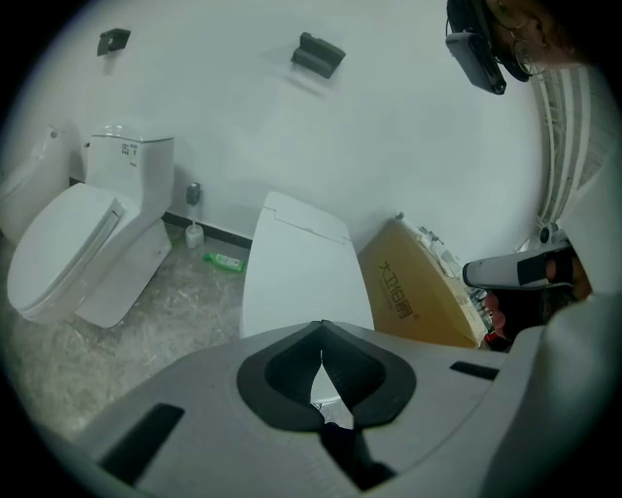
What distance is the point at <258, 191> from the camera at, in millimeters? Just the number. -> 683
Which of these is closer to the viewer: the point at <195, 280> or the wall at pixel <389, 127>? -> wall at pixel <389, 127>
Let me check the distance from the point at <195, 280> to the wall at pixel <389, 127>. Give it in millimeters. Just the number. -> 1207
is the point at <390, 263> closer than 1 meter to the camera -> yes
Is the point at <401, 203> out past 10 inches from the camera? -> yes
